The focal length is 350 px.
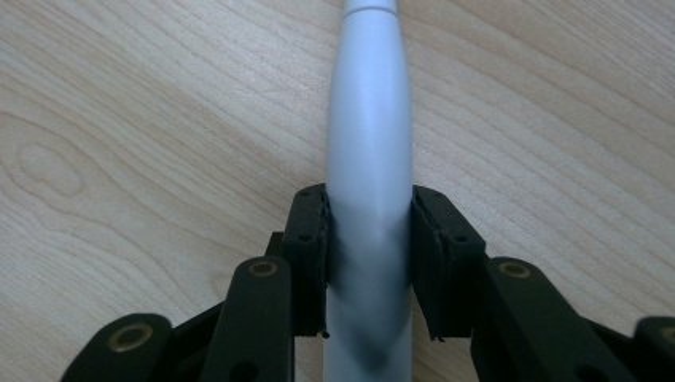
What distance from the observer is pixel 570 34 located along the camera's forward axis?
11.0 centimetres

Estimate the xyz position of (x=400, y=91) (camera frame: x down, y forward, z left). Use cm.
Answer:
(-2.5, 8.6, -1.6)

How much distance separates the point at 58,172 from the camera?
0.116 meters

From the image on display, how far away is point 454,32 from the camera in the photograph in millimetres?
112

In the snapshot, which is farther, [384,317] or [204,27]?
[204,27]

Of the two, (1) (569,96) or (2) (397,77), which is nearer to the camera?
(2) (397,77)

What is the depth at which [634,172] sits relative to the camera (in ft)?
0.361

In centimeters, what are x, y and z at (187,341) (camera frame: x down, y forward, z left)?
(2.8, 6.4, 2.8)

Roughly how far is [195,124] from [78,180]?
44 millimetres

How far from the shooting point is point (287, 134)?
11.4cm

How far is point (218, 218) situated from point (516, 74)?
10.8cm

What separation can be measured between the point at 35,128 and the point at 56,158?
1.2 cm

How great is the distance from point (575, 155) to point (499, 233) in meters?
0.035

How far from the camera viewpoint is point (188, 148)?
0.376 ft

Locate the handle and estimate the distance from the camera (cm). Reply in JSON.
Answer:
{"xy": [366, 102], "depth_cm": 8.4}

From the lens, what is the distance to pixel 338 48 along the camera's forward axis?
0.095m

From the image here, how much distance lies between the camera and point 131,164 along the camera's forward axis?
0.115m
